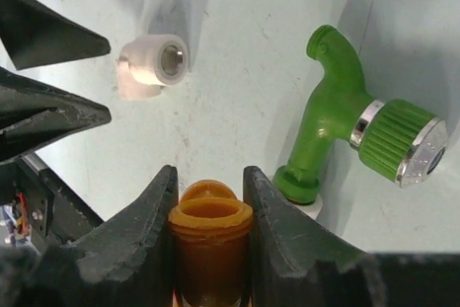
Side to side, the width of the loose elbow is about 0.056 metres.
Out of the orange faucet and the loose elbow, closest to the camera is the orange faucet.
